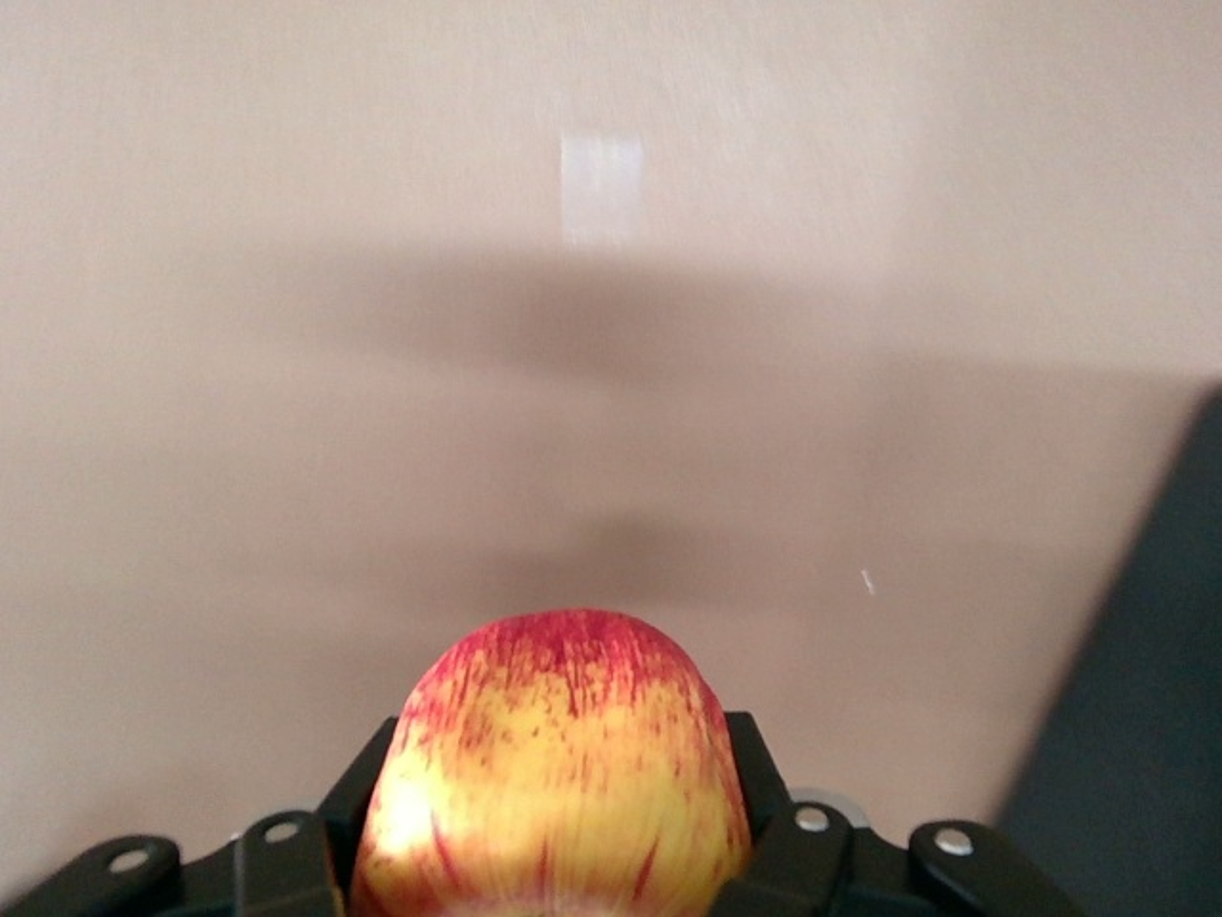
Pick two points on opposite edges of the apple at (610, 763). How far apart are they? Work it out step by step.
Actual size ~ 5.6 cm
Edges: (384, 763), (734, 763)
Size in pixels = 734 - 384 = 350 px
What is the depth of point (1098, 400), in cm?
24.1
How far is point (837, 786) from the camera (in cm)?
29.4
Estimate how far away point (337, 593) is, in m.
0.265
